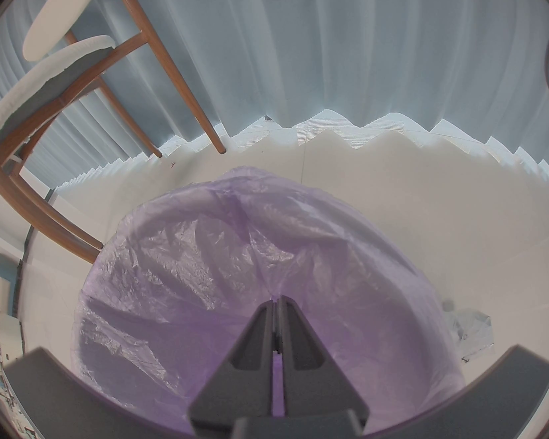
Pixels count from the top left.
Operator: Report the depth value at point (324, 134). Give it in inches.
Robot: Maybe 18.2 in.
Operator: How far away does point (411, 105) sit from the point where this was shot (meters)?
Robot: I'd say 0.347 m.
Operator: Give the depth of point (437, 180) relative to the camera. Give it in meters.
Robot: Approximately 0.310 m.
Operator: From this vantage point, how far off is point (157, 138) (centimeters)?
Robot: Somewhere near 57.9 cm.
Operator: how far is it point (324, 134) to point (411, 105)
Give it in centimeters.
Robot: I get 27.8 cm.
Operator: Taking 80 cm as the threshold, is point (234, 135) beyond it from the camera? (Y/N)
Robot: N.
